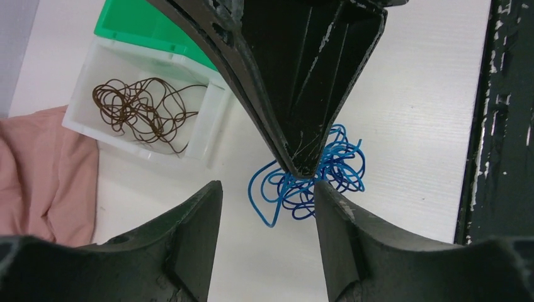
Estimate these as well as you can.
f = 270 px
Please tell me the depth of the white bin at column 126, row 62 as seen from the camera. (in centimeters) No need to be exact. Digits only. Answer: 36
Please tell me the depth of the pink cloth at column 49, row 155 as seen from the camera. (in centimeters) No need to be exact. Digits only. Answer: 41
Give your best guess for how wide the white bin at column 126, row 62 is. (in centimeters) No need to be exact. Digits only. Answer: 12
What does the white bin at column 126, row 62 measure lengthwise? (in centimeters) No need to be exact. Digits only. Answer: 19
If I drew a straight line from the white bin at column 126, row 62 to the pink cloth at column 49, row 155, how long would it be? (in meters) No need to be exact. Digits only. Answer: 0.19
